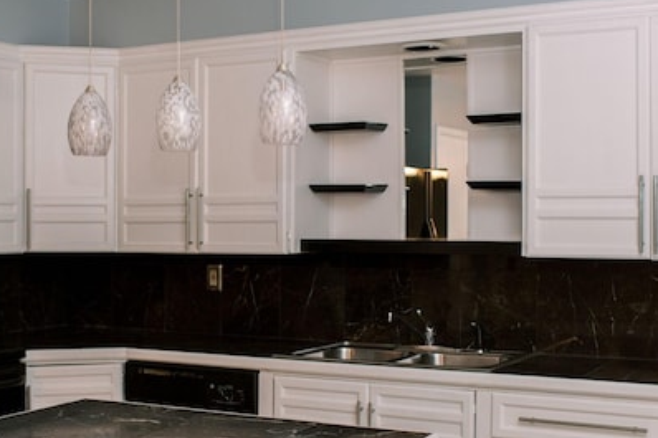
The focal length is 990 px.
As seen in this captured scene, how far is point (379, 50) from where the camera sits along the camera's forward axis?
417cm

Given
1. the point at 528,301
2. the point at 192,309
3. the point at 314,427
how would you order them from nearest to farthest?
the point at 314,427 < the point at 528,301 < the point at 192,309

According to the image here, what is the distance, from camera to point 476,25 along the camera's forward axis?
3.79 m

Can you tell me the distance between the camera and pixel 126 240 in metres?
4.53

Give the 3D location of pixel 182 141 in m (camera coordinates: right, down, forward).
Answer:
(-0.39, -0.21, 2.62)

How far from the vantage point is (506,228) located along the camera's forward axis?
159 inches

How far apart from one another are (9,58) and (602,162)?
8.40 ft

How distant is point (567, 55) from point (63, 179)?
2.27m

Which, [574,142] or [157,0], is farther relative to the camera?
[157,0]

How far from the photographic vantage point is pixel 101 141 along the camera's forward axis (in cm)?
272

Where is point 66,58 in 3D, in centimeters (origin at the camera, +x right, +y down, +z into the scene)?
(-118, -72, 447)

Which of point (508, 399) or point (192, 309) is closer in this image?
point (508, 399)

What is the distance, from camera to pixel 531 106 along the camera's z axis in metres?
3.66

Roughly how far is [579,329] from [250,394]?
1.32 metres

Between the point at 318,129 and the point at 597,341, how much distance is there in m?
1.48

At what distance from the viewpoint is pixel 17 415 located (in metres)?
2.90

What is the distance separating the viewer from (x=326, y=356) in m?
4.20

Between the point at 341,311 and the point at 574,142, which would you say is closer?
the point at 574,142

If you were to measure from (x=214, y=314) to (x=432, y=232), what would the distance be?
3.90 feet

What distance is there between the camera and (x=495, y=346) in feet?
13.2

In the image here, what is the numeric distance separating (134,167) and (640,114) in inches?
88.0

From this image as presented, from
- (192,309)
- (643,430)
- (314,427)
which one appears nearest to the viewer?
(314,427)

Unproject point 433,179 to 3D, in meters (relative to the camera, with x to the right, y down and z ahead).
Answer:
(0.44, -0.17, 4.17)
